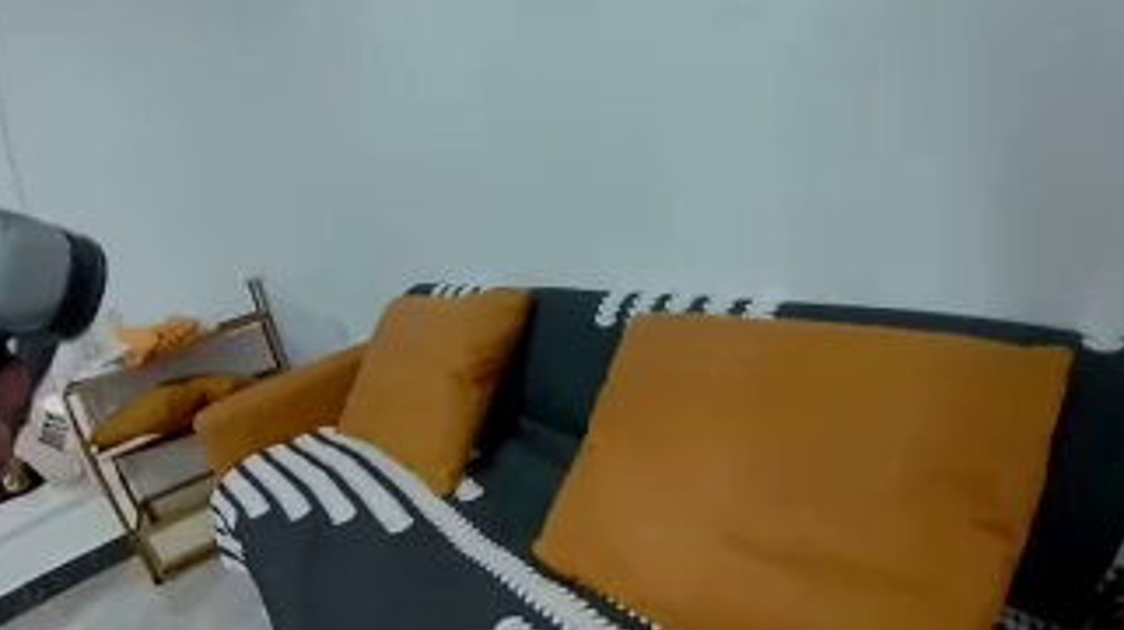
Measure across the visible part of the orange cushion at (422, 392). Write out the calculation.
Physical size ~ 33.3 cm
Edges: (396, 457), (461, 298)
Size in the image = sqrt((461 - 396)**2 + (457 - 298)**2) = 172 px
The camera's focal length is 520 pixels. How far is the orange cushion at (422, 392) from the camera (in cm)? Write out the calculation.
Depth = focal length * physical size / size in the image = 520 * 33.3 / 172 = 100.7 cm
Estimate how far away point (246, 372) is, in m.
1.627
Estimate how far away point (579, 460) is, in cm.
65.7
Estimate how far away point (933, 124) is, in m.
0.474
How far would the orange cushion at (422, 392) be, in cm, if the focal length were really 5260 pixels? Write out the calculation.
Depth = focal length * physical size / size in the image = 5260 * 33.3 / 172 = 1018.4 cm
